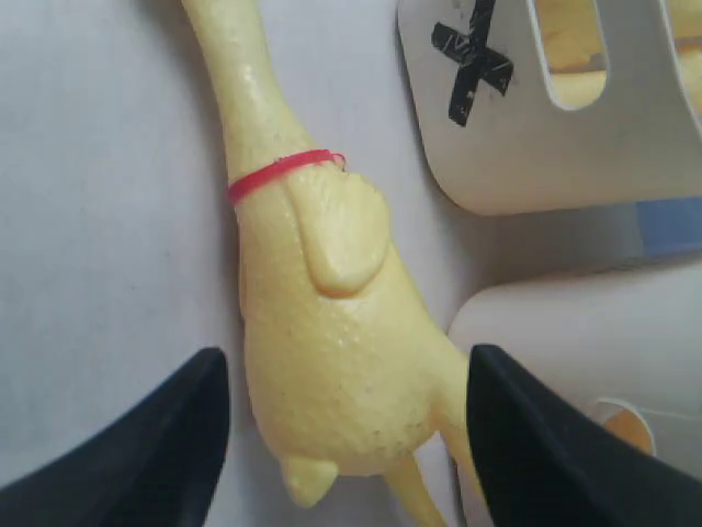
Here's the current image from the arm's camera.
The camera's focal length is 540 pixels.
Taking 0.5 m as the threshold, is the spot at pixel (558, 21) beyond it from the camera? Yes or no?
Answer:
No.
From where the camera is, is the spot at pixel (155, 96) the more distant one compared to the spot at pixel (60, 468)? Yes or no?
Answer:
Yes.
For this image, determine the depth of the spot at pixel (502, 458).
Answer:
Roughly 0.099 m.
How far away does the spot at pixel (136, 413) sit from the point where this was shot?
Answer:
Roughly 0.088 m.
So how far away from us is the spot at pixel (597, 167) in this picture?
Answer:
Roughly 0.233 m.
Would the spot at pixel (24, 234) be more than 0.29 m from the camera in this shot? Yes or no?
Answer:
No.
